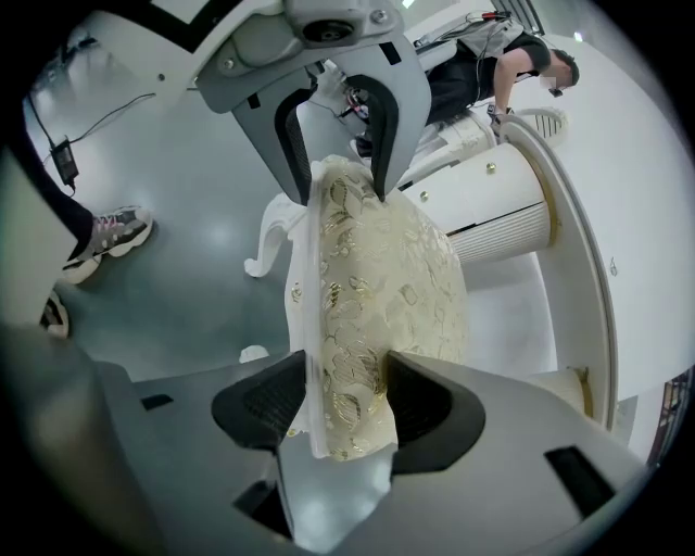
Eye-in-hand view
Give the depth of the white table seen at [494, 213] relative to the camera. 13.6 inches
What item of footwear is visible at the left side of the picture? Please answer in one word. Sneaker
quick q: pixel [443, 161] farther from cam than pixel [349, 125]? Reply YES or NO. NO
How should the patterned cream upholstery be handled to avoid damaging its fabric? Grip gently, without snagging the fabric
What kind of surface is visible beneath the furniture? A smooth, glossy grey-green floor
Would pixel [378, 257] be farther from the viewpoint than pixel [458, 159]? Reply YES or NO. NO
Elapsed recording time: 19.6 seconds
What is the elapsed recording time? 19.6 seconds
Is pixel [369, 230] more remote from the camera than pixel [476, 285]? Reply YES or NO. NO
